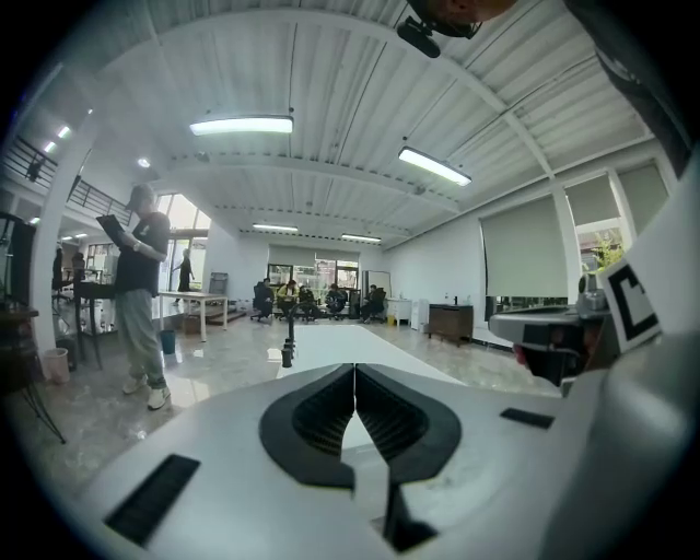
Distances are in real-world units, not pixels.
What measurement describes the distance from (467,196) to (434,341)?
128.30 inches

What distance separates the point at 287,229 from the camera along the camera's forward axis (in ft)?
14.756

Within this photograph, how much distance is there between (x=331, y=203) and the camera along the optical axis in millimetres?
3743

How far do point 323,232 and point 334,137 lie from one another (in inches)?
128.80

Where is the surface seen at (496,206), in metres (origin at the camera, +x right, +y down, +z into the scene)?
(2.975, -1.532, 2.583)

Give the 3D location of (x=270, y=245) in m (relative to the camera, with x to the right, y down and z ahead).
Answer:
(-2.574, -1.118, 4.919)

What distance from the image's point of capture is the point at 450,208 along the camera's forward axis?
3.082 meters

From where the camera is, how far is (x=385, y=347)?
1177 mm

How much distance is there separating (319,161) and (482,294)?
4.041m

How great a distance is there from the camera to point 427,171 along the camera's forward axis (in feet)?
7.819

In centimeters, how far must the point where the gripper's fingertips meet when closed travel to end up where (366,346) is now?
120.4

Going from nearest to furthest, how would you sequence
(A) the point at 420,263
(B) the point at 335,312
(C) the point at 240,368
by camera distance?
(C) the point at 240,368, (A) the point at 420,263, (B) the point at 335,312

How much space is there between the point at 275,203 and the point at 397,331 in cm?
459.2

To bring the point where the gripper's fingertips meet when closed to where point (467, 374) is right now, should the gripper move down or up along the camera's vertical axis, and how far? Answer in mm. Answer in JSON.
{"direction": "down", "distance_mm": 1220}

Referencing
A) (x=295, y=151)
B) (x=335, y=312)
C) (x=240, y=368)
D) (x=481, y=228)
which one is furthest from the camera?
(x=335, y=312)

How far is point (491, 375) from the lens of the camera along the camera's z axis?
5.337 ft

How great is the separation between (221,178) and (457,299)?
5.775m

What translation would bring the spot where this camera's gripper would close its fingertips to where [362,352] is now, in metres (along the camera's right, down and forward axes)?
(0.069, 0.440, 0.959)

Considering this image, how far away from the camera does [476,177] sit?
2.250 metres

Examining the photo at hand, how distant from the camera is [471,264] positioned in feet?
10.546

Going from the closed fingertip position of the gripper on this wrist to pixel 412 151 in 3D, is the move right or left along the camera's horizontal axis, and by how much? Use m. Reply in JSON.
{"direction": "right", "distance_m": 0.747}

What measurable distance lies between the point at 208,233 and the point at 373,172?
549.8cm

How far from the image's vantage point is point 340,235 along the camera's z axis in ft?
17.167

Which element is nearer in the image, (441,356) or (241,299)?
(441,356)

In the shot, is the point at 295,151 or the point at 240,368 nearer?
the point at 240,368

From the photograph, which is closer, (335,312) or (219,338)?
(219,338)

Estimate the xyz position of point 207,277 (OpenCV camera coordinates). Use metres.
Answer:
(-4.739, -0.105, 4.432)
